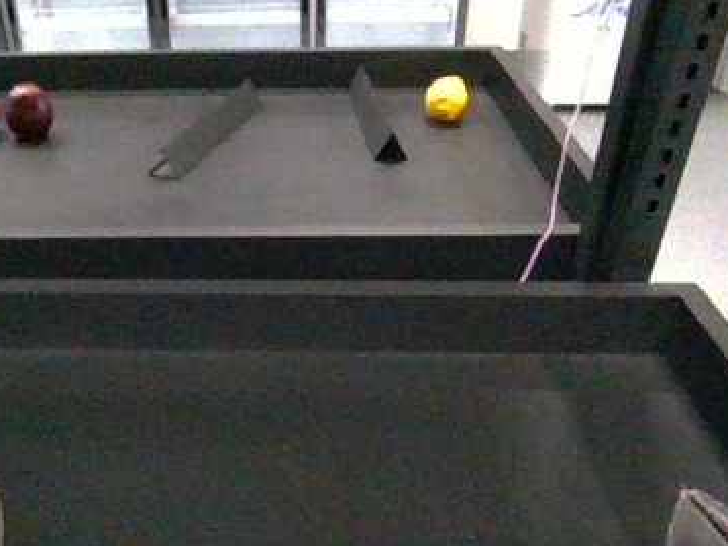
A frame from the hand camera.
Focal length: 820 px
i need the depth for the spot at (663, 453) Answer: 28.6in.
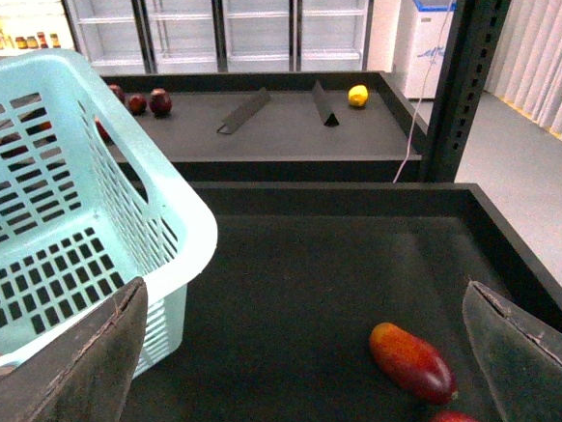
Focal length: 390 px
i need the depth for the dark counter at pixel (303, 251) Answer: 28.5in.
